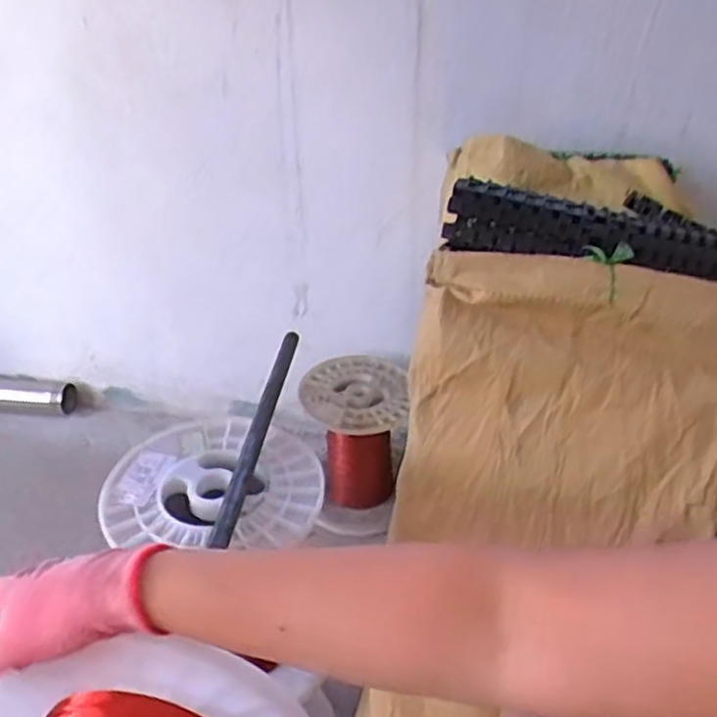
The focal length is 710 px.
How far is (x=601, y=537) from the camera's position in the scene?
66.3cm

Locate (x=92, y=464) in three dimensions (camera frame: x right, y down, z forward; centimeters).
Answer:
(-46.7, 18.7, 124.4)

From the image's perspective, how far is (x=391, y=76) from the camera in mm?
1096

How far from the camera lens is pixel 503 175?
0.874m

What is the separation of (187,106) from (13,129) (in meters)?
0.324

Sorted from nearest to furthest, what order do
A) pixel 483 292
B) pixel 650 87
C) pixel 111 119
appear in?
pixel 483 292 → pixel 650 87 → pixel 111 119

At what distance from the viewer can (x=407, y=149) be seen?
1069mm

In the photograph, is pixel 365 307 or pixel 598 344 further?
pixel 365 307

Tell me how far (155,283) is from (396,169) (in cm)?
49.0

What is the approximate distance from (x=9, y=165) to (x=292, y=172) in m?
0.511

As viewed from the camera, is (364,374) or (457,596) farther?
(364,374)

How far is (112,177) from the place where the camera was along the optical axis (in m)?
1.182

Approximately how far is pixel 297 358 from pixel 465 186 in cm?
65.9

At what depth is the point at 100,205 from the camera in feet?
3.988

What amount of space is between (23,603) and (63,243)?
100.5 cm

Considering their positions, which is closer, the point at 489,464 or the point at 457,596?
the point at 457,596

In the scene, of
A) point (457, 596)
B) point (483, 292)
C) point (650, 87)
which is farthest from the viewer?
point (650, 87)

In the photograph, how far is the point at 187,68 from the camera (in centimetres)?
105.4

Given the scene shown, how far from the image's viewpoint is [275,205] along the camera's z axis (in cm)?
112.7

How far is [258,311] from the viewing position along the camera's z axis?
125.6cm

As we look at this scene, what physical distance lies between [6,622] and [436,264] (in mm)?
488

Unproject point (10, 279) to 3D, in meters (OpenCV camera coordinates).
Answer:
(-0.659, -0.149, 1.339)

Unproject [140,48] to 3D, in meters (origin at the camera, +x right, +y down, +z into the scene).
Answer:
(-0.326, -0.463, 1.057)
